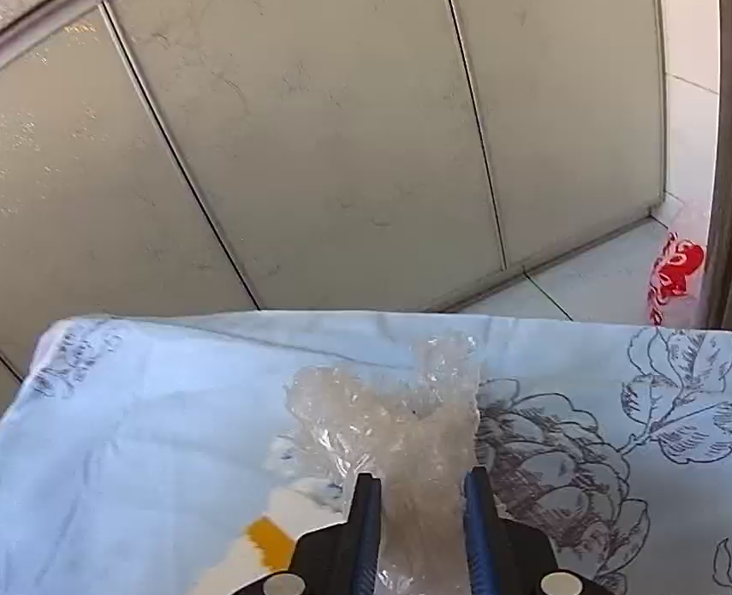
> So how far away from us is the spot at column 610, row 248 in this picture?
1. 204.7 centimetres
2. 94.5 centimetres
2. 94.5 centimetres
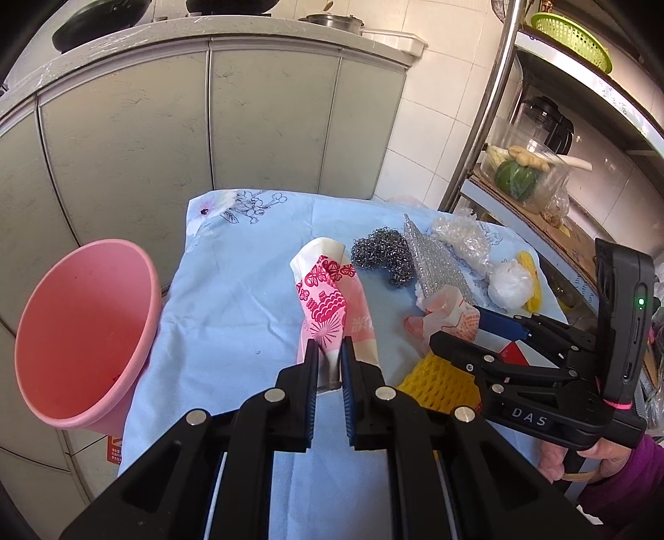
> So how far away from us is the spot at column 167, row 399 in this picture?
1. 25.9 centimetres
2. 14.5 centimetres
2. 14.5 centimetres
